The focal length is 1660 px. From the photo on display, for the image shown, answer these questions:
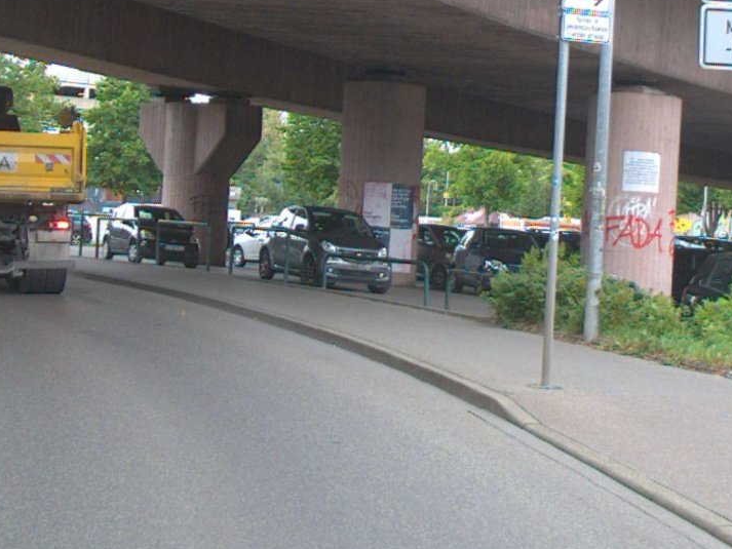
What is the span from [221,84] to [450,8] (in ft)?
61.4

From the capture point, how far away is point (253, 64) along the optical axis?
48563 mm

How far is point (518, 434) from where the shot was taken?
11.4 m

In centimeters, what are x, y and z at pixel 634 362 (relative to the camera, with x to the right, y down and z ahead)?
(265, 83, 1626)

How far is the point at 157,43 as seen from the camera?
45.6m

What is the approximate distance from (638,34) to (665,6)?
1.23 meters

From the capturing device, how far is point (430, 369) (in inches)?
603

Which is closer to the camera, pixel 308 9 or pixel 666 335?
pixel 666 335

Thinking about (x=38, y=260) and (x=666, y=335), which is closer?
(x=666, y=335)

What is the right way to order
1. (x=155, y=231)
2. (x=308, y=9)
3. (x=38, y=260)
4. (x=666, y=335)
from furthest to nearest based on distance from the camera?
(x=155, y=231) > (x=308, y=9) > (x=38, y=260) > (x=666, y=335)

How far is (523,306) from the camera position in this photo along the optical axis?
866 inches

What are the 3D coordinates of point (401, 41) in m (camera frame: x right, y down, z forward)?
(0.78, -4.78, 35.46)

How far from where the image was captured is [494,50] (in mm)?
34778

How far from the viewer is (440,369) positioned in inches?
588

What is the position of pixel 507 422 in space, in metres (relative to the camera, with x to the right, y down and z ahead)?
(1.03, 1.02, 12.04)

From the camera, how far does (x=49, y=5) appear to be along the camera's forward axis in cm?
4239

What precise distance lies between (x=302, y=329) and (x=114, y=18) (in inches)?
999

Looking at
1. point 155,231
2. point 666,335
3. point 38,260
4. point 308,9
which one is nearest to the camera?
point 666,335

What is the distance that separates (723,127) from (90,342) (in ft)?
99.9

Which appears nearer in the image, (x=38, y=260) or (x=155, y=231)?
(x=38, y=260)

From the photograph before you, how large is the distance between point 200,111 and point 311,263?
1743 centimetres

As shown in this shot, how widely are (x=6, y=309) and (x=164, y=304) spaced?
2514 mm

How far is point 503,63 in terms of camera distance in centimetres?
3677
